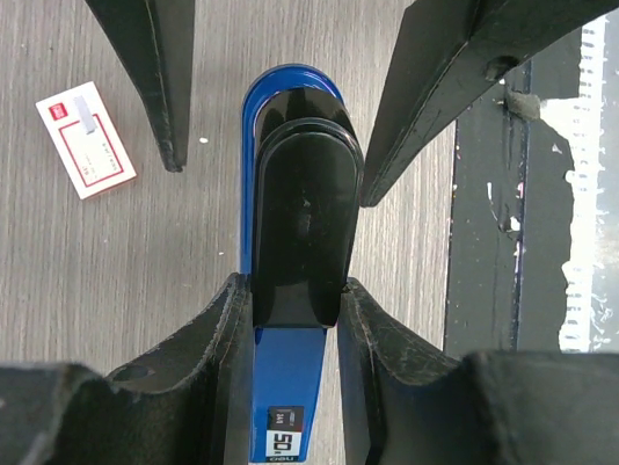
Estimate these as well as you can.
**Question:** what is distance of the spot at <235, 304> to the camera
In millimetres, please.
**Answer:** The spot at <235, 304> sits about 113 mm away.

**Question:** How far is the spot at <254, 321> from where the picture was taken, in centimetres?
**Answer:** About 13.2 cm from the camera.

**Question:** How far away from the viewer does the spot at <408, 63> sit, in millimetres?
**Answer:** Roughly 148 mm from the viewpoint.

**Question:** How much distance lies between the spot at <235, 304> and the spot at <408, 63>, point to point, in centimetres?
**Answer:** Just about 9.5 cm.

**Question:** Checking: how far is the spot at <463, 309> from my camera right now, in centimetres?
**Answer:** Looks like 35.4 cm.

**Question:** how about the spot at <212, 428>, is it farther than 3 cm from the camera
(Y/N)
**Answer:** Y

